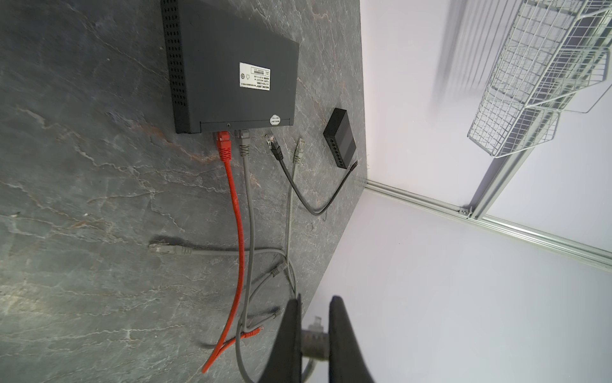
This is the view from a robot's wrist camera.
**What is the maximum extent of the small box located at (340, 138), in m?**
0.141 metres, roughly.

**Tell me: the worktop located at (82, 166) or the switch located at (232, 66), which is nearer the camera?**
It's the worktop.

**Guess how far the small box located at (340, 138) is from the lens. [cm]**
Estimated at 47.7 centimetres.

